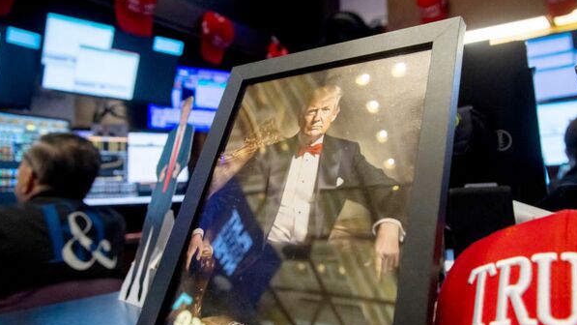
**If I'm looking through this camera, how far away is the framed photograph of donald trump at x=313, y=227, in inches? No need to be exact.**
Close to 18 in.

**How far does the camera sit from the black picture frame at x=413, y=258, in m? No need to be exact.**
Somewhere near 0.39 m.

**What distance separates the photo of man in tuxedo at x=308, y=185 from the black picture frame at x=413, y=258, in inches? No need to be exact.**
Best guess: 5 in.

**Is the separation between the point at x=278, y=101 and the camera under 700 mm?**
yep

